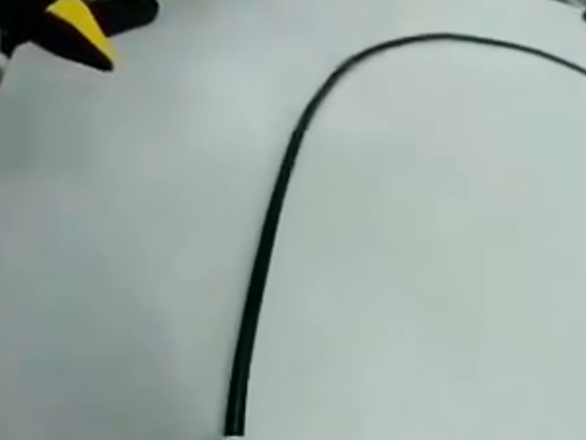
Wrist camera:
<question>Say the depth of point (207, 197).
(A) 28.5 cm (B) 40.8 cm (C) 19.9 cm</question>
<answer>C</answer>
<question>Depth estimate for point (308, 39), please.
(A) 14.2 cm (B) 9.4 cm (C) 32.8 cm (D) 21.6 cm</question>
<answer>C</answer>
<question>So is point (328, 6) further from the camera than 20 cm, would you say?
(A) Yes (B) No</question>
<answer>A</answer>
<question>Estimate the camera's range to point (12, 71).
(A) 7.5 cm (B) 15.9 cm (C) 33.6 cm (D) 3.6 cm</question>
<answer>C</answer>
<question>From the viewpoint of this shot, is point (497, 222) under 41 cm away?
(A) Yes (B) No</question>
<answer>A</answer>
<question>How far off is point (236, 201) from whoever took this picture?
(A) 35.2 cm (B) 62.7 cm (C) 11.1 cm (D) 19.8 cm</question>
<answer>D</answer>
